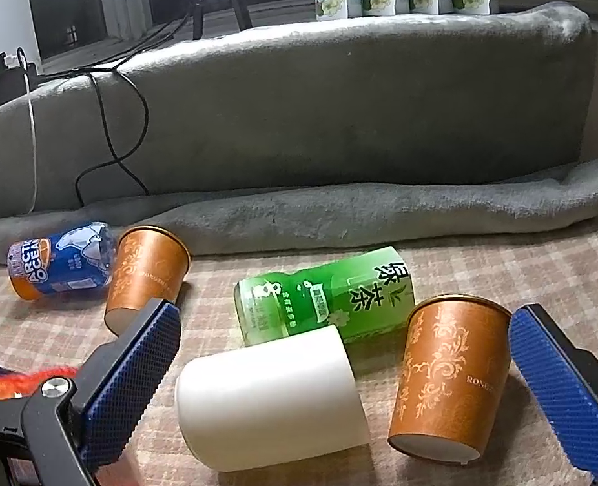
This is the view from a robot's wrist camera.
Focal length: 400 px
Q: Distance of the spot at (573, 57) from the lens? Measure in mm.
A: 283 millimetres.
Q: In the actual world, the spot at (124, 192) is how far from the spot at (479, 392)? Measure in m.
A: 0.401 metres.
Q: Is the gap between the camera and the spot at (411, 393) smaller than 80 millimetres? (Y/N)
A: N.
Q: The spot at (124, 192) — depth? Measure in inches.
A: 16.6 inches.
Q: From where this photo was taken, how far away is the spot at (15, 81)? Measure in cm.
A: 37.2 centimetres.
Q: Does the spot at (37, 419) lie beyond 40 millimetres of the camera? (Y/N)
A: Y.
